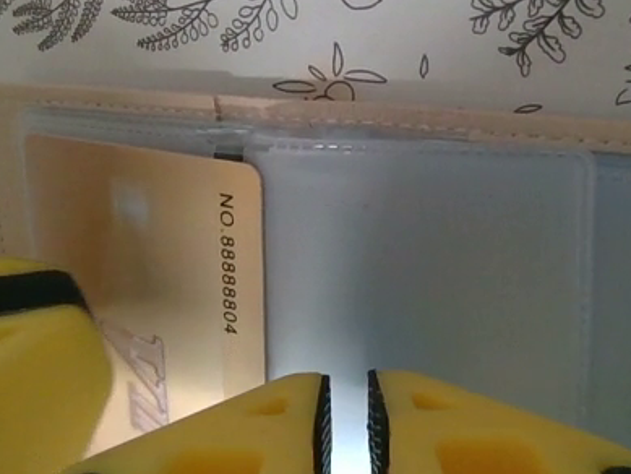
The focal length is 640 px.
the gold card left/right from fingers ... left: 0.034 meters
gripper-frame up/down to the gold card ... up: 0.012 meters
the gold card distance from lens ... 0.113 meters
